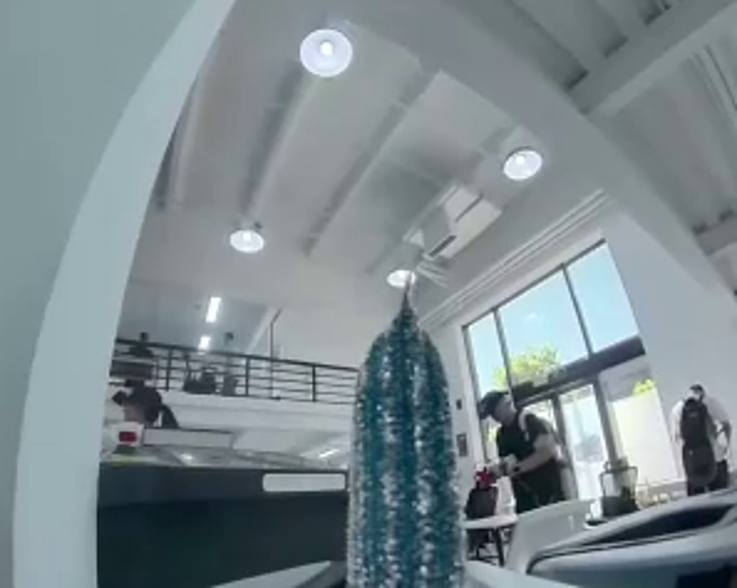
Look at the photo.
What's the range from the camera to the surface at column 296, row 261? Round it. About 691 cm
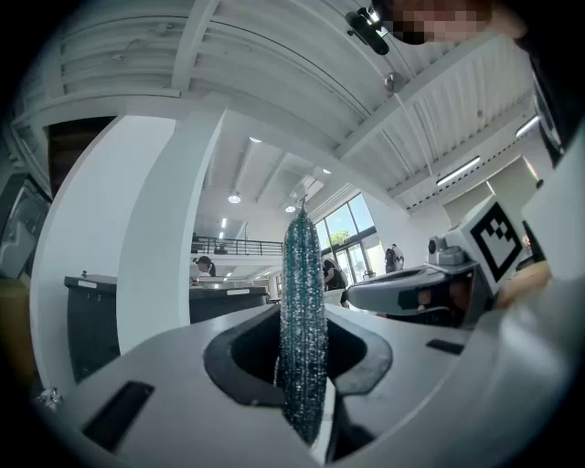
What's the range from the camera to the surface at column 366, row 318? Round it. About 7 cm
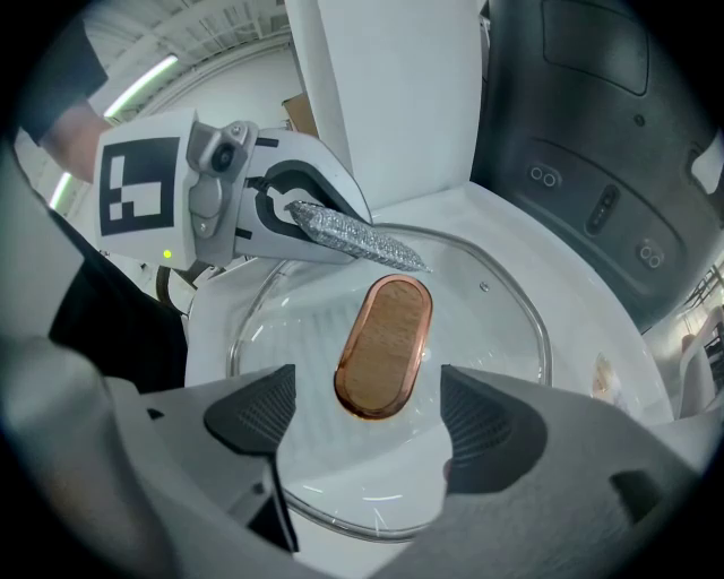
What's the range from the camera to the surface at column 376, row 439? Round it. About 12 cm
